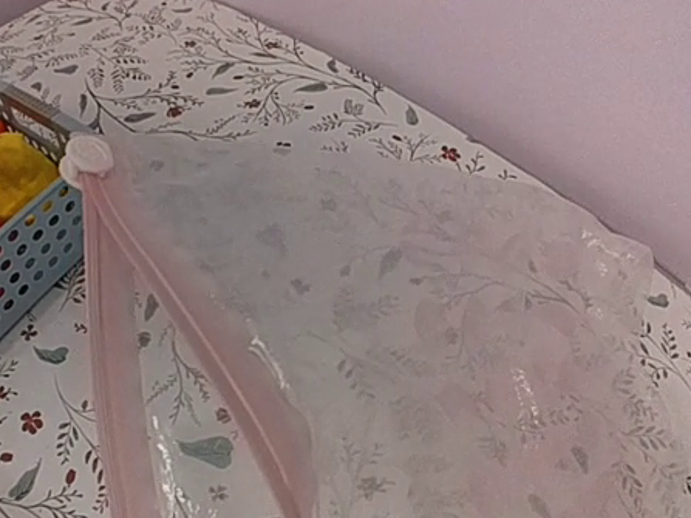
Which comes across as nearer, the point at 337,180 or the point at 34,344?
the point at 34,344

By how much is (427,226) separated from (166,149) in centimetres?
23.1

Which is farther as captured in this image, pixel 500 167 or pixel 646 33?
pixel 500 167

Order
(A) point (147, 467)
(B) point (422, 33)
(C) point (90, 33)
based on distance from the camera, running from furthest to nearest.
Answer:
(C) point (90, 33) → (B) point (422, 33) → (A) point (147, 467)

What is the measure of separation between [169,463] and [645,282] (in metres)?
0.382

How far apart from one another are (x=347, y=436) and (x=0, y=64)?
0.592 meters

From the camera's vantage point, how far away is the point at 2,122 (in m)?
0.390

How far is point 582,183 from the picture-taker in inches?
17.18

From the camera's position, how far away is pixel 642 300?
0.378 metres

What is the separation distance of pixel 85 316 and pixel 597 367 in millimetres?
361

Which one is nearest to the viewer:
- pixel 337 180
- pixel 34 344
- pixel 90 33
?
pixel 34 344

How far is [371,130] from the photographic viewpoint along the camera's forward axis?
18.27 inches

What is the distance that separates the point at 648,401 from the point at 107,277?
0.395 meters

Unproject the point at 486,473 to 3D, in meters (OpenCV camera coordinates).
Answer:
(0.087, 0.127, 0.292)

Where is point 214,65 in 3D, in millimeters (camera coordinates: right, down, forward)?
(-133, -204, 514)

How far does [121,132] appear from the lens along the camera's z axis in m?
0.446

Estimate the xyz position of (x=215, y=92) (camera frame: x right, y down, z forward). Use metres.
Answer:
(-0.124, -0.164, 0.486)

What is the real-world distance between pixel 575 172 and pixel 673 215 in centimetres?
9.5

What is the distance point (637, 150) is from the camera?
1.245 ft

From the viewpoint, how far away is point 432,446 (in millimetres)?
300

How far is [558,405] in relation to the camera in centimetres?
32.1

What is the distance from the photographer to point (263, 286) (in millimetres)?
358

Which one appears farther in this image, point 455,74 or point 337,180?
point 455,74
